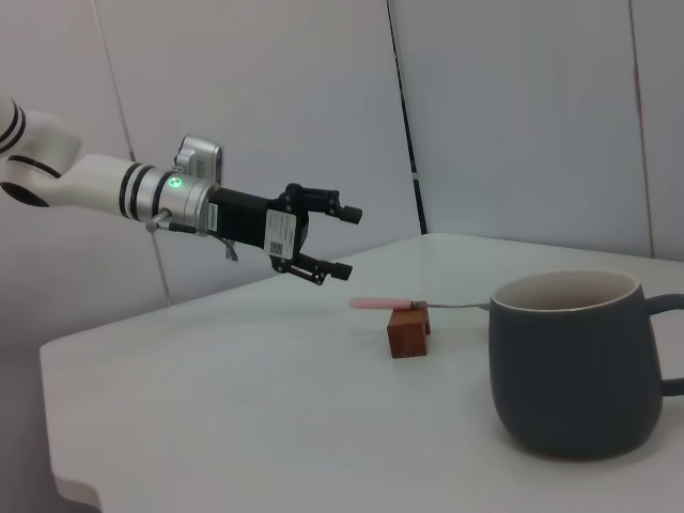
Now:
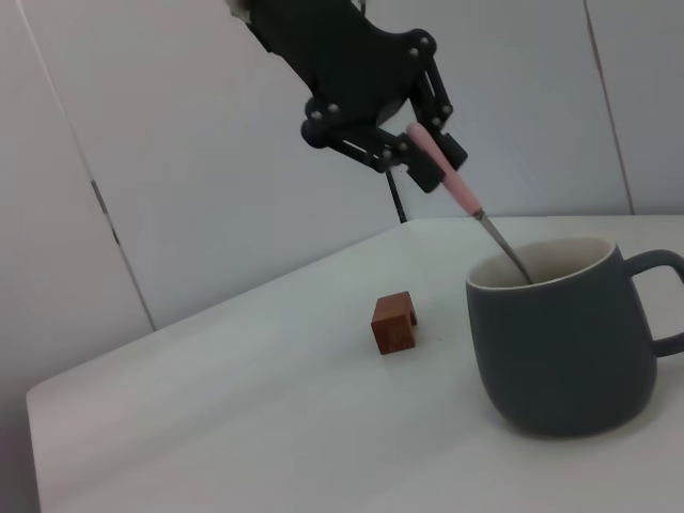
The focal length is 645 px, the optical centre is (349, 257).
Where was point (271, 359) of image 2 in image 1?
[284, 348]
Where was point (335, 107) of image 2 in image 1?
moved
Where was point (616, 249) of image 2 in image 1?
[639, 287]
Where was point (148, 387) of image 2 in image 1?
[161, 357]
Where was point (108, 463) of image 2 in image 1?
[119, 423]
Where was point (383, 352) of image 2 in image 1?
[394, 355]
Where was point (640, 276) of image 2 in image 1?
[658, 316]
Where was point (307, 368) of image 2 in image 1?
[318, 360]
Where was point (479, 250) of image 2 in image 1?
[498, 270]
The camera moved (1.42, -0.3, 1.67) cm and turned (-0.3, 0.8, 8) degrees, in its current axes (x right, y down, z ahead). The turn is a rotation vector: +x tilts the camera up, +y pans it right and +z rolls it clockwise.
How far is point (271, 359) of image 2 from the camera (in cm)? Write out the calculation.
In image 1: (284, 348)
Lens distortion: small
Without the rotation = (284, 348) rotated by (0.3, -0.8, -8) degrees = (288, 353)
Disparity in x = 288 - 271 = 17 px
Pixels from centre = 288 - 349 = -61 px
Depth = (focal length × move right - pixels from centre × move ahead) / disparity = (645 × 1.42 - (-61) × 1.67) / 17 = (915.9 - (-101.87)) / 17 = 1017.77 / 17 = 59.9 cm
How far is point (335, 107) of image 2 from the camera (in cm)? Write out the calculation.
In image 1: it moved, so can't triangulate
Depth ≈ 37.2 cm
